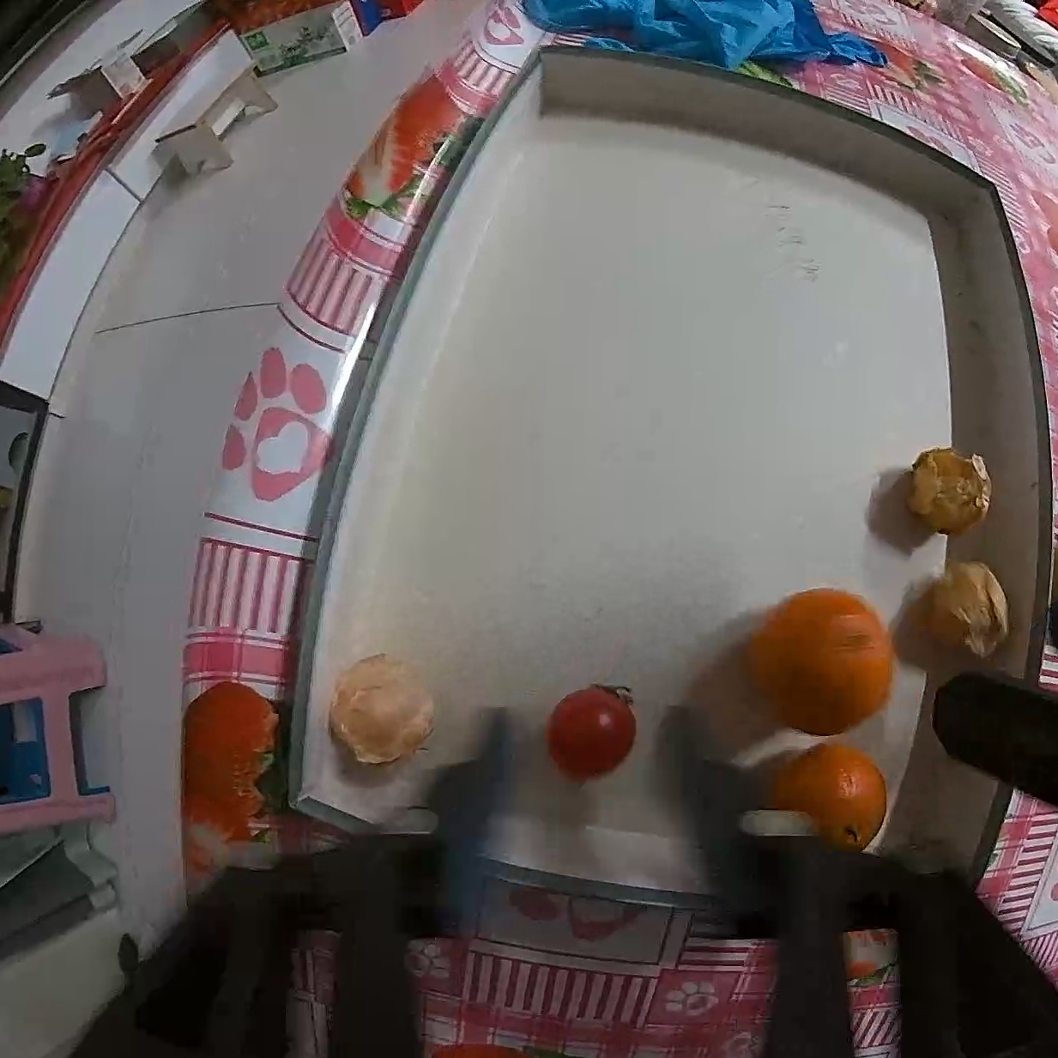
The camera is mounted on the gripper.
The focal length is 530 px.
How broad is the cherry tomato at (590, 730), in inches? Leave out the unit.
0.9
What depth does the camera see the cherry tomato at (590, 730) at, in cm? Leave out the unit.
12.2
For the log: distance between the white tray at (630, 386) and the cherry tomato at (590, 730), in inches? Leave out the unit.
4.0
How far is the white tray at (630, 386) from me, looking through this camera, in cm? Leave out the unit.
15.6
